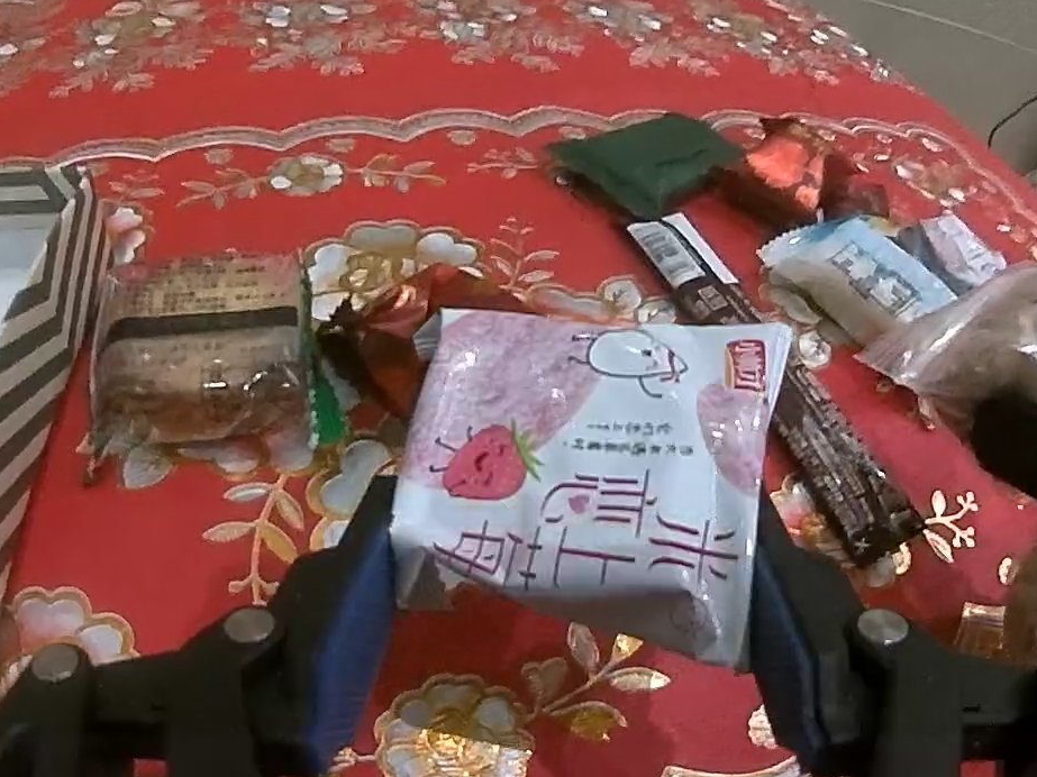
> open gripper how much for the white-and-pink strawberry-print snack packet near (581, 469) (inches)? No need to be exact.
2
> Compare the green packet near (649, 165) with the white-and-pink strawberry-print snack packet near (581, 469): which one is closer to the camera?
white-and-pink strawberry-print snack packet
